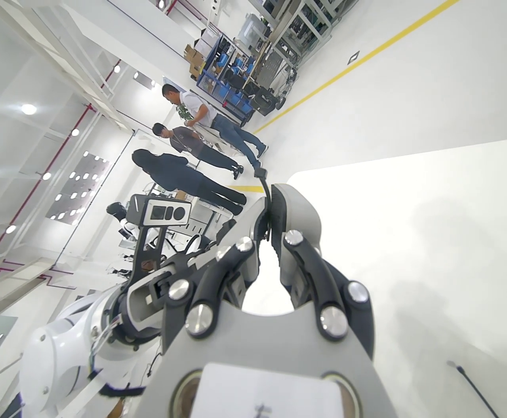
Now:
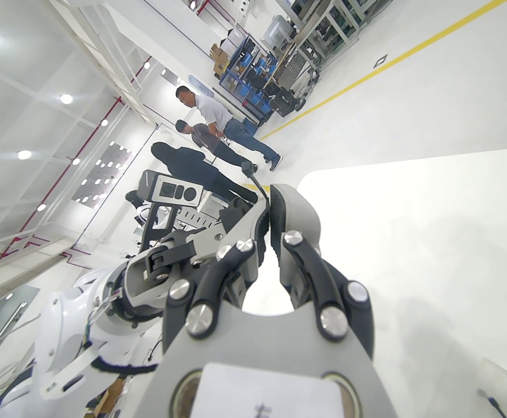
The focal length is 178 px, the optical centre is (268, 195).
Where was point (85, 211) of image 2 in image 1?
[63, 228]
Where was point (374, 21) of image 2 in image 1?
[344, 19]
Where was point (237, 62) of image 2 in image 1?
[213, 63]
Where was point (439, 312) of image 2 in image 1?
[415, 297]
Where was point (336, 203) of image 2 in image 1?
[321, 203]
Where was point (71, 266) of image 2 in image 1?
[52, 289]
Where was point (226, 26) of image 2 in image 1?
[198, 25]
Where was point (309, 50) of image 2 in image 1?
[284, 48]
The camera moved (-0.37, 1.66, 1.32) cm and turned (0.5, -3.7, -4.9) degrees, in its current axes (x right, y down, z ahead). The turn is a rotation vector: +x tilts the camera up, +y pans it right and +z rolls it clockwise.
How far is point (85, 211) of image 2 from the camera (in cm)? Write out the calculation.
In image 1: (63, 228)
Lens distortion: small
With the camera's turn undone = (63, 228) rotated by (-0.5, 3.7, 4.9) degrees = (86, 211)
Parallax in x = 86 - 85 = 1 px, too small to triangulate
Estimated depth ≈ 565.0 cm
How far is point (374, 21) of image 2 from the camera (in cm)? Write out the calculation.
In image 1: (344, 19)
Lens distortion: small
With the camera's turn undone = (344, 19) rotated by (-0.5, 3.7, 4.9) degrees = (373, 24)
Parallax in y = 24 - 21 = 3 px, too small to triangulate
Estimated depth ≈ 261.6 cm
